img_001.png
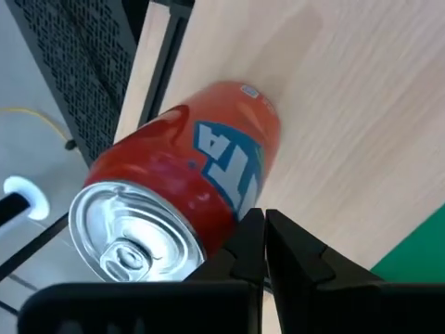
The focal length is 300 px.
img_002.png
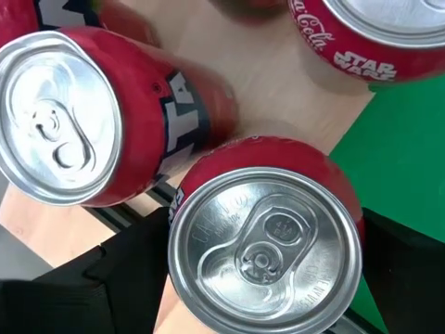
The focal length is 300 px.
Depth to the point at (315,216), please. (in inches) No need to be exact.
3 inches.

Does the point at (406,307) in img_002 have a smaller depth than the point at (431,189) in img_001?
Yes.

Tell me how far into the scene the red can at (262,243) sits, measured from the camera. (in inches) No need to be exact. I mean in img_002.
3 inches.

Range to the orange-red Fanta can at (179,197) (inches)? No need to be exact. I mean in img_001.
4 inches.

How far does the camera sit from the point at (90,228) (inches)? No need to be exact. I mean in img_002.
11 inches.

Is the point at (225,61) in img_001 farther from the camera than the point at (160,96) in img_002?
Yes.

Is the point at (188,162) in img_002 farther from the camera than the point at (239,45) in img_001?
No.

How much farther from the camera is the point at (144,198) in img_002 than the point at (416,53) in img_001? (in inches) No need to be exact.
4 inches.

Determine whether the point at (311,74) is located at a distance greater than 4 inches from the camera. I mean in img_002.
Yes.

